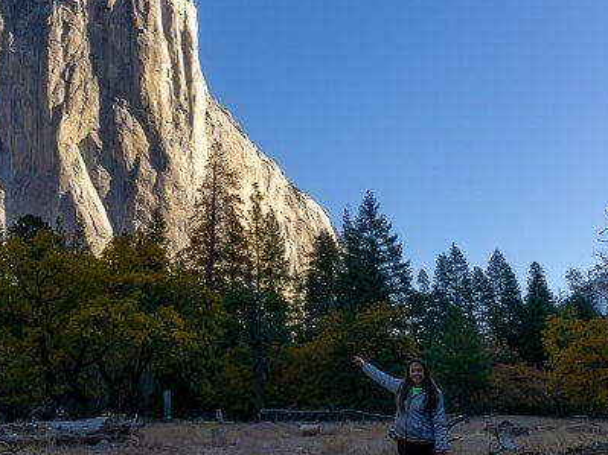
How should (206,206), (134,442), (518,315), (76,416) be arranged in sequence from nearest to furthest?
(134,442)
(76,416)
(206,206)
(518,315)

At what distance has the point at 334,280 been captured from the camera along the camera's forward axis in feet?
189

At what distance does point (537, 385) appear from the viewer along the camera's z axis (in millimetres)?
51621

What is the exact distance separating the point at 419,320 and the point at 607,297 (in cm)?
2421

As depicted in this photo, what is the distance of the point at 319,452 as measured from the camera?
60.3 feet

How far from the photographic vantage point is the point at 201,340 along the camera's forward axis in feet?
108

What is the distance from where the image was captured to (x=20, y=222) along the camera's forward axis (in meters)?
47.8

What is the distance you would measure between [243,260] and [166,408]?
19.2 m

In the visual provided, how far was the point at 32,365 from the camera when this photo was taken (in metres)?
28.9

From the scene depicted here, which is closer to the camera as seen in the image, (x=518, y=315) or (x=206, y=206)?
(x=206, y=206)

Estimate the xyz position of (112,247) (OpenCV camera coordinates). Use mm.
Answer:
(-9150, 952, 31894)

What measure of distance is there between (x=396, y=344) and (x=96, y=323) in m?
20.3

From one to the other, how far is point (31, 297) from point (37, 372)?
3.19m

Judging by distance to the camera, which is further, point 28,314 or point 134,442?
point 28,314

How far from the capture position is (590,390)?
37.1 metres

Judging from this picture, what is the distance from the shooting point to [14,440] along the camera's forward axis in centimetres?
1703

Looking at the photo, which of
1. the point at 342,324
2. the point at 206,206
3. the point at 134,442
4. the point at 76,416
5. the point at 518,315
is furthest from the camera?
the point at 518,315

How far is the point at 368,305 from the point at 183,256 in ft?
75.6

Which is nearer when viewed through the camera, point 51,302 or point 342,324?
point 51,302

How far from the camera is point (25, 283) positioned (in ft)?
93.0

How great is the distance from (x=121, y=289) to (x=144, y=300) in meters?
1.46

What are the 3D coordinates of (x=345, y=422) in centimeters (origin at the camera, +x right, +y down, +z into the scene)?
(192, 945, 3363)

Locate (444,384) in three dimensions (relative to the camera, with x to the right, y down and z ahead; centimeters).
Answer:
(950, 1076, 4810)
